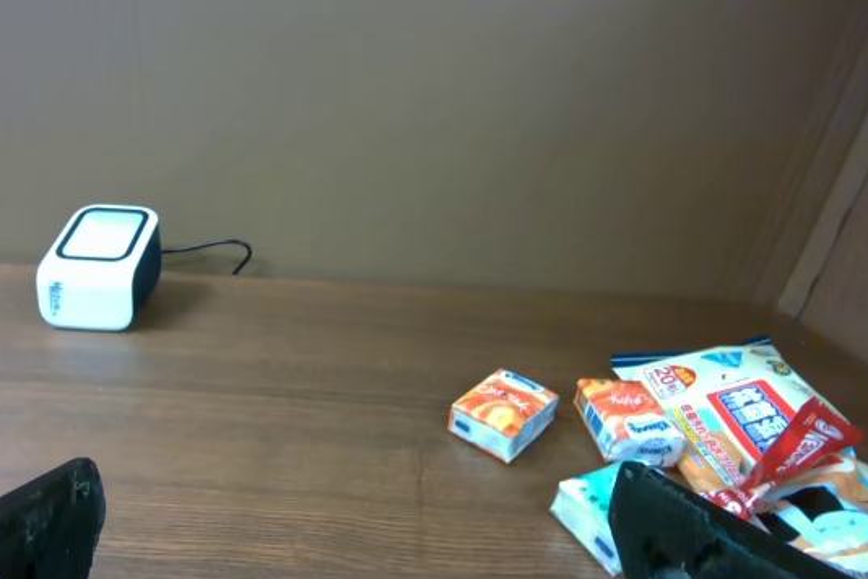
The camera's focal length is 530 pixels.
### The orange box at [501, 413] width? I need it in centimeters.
5.8 cm

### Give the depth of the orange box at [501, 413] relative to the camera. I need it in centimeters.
37.5 cm

